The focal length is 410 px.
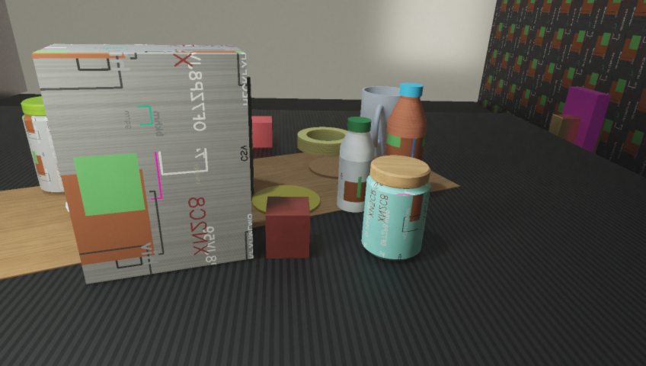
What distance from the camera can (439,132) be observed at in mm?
927

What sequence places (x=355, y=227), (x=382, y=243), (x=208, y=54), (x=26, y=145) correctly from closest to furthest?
(x=208, y=54)
(x=382, y=243)
(x=355, y=227)
(x=26, y=145)

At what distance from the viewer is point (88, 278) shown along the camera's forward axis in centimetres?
38.8

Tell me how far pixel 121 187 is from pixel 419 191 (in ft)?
0.93

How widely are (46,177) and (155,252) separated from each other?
0.27 m

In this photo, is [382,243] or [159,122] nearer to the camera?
[159,122]

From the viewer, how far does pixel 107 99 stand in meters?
0.33

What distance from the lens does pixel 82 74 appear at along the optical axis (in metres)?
0.32

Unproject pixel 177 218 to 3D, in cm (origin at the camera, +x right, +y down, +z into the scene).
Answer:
(-14.1, 3.4, 39.3)

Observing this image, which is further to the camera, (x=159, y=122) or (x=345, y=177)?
(x=345, y=177)

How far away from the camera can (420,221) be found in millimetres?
431

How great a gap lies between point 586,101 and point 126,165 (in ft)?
9.17

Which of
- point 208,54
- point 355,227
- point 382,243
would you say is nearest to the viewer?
point 208,54

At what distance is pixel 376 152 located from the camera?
751 millimetres

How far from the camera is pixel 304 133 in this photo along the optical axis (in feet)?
2.59

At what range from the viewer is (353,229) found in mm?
507

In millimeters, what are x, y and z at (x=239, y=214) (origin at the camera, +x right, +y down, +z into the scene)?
(-85, 32, 413)

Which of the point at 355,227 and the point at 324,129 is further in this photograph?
the point at 324,129

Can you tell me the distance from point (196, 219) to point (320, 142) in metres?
0.38

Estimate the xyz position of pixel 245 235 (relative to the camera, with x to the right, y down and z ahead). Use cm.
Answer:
(-8.1, 5.5, 42.5)

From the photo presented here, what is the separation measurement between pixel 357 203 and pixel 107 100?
319mm

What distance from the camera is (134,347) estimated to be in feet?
1.06

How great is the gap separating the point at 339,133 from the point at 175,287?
19.58 inches
